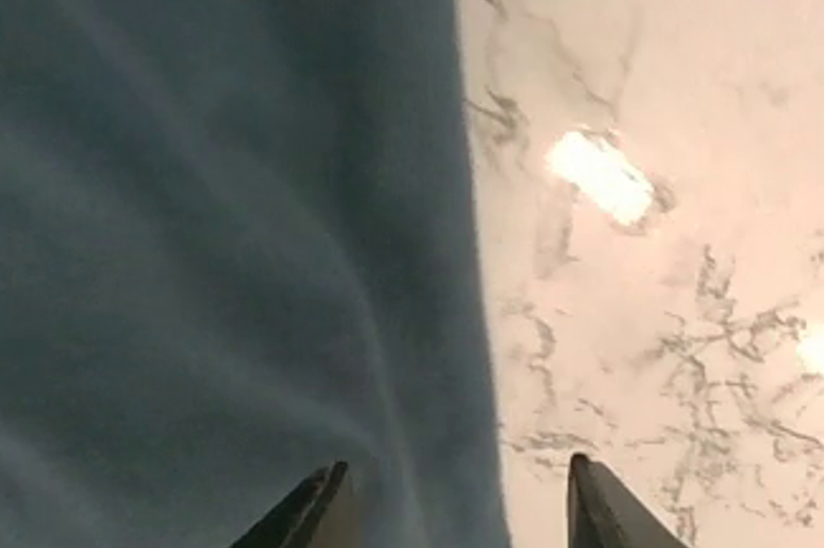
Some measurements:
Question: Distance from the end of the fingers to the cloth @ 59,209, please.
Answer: 9.1 centimeters.

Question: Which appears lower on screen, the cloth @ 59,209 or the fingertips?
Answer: The fingertips.

